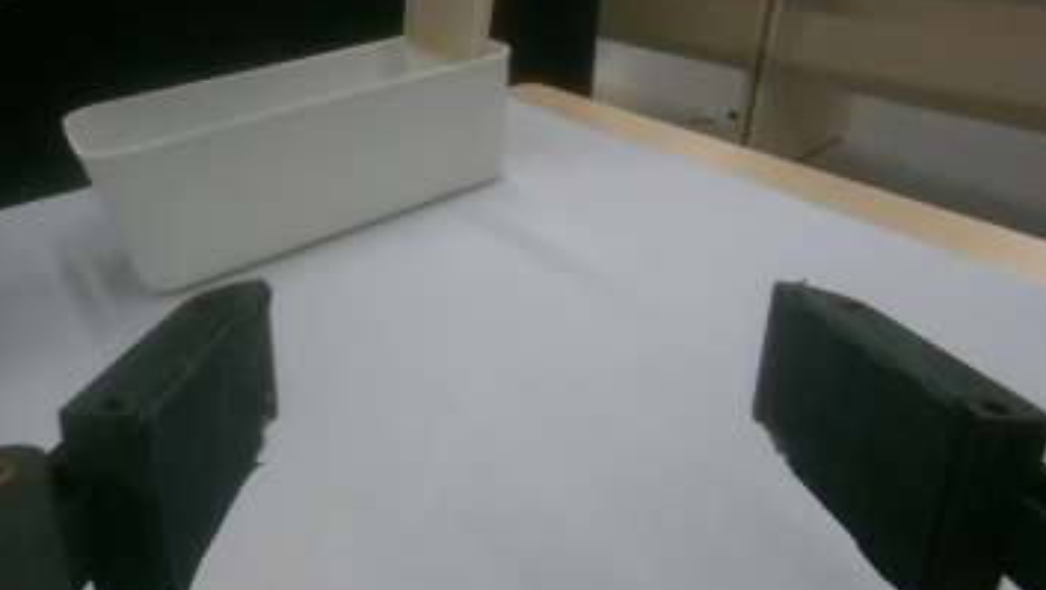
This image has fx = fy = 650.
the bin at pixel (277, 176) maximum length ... 10 in
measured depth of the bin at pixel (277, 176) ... 15 in
